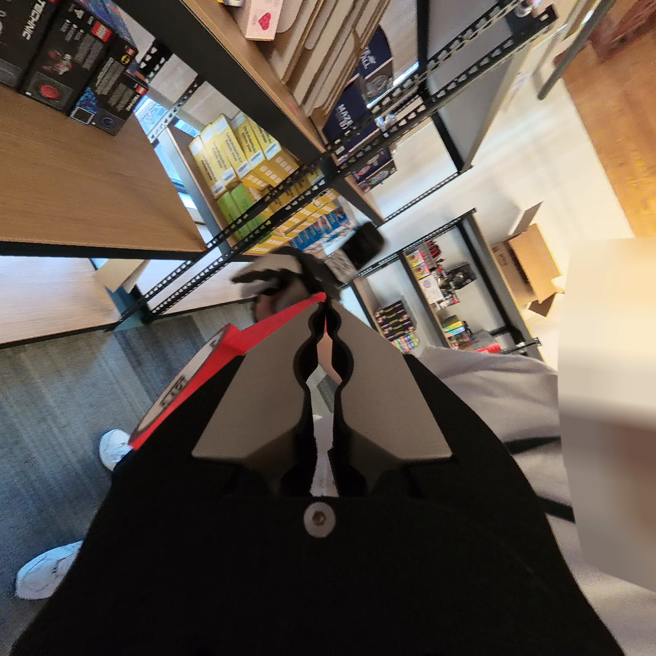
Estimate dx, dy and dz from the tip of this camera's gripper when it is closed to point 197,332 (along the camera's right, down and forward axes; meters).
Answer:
(-0.780, 0.040, 1.491)

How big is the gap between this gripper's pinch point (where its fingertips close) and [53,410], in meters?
1.290

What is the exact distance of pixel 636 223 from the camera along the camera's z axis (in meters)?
2.365

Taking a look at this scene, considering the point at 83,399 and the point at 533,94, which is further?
the point at 533,94

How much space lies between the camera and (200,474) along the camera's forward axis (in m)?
0.062

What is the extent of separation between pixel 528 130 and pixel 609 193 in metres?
0.889

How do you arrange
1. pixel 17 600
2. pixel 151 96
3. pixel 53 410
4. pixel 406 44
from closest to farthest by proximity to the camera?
pixel 17 600 → pixel 53 410 → pixel 151 96 → pixel 406 44

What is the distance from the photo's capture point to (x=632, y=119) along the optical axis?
2225 mm

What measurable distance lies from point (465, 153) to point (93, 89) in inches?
69.57

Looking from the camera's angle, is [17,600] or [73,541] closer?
[17,600]

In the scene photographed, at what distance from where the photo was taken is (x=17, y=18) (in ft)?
1.772

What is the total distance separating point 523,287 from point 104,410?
2925 millimetres

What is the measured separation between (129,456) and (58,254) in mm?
659

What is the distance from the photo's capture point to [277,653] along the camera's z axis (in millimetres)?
37

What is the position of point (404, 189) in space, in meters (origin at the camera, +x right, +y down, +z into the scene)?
(0.795, -1.449, 2.879)

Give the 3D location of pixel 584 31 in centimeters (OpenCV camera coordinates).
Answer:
(161.0, -186.1, 172.6)

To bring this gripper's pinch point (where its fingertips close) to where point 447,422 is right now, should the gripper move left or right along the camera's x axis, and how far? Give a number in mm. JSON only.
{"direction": "right", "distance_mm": 32}

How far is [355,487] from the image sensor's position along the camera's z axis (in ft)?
0.855

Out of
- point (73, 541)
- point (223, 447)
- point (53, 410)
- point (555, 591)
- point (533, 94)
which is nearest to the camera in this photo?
point (555, 591)

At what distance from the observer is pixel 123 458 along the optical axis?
949 mm

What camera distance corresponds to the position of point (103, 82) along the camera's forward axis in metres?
0.697

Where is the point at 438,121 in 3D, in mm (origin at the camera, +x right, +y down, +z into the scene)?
(718, -1340, 1788)

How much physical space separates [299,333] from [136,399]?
4.610ft

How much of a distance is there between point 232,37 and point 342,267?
41.3cm

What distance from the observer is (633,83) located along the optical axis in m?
2.174

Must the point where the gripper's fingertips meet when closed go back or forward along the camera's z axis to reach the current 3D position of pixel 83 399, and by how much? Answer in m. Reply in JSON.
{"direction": "forward", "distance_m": 0.893}

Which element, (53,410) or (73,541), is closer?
(73,541)
